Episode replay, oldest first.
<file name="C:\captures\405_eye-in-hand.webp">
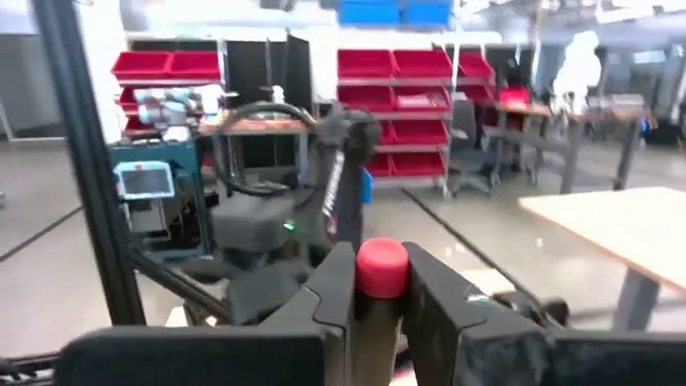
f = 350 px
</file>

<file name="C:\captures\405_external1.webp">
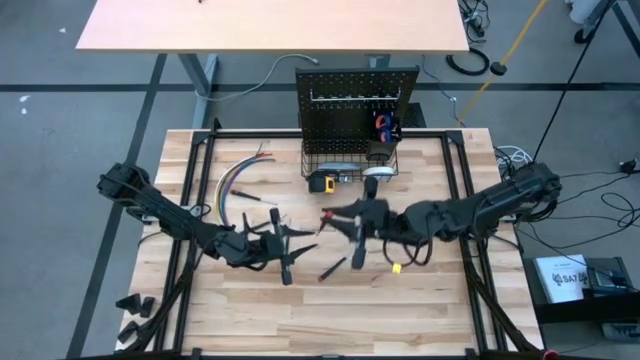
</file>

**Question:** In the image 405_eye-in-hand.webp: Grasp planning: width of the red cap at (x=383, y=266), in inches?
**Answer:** about 0.5 inches

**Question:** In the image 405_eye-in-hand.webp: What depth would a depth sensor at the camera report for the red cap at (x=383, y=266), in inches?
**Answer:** about 3.4 inches

